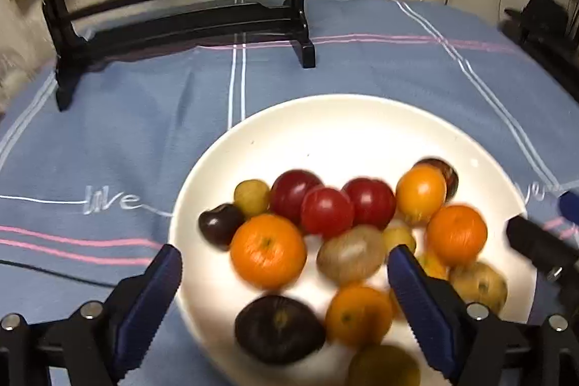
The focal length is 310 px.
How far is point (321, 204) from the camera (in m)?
0.17
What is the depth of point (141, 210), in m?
0.22
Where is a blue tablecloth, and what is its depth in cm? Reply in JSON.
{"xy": [106, 126], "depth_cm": 29.9}
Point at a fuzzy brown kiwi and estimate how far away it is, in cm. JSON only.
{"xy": [350, 253], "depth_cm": 15.9}
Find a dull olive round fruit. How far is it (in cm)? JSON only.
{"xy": [385, 380], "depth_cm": 11.0}
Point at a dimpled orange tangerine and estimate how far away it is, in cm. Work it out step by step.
Pixel: (268, 251)
Opposite edges: (235, 232), (301, 272)
Size in pixels = sqrt((301 - 235)^2 + (272 - 232)^2) = 77 px
True size: about 4.4 cm
Depth = focal length * true size / size in pixels = 310 * 4.4 / 77 = 17.7 cm
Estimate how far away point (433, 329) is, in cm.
7.3
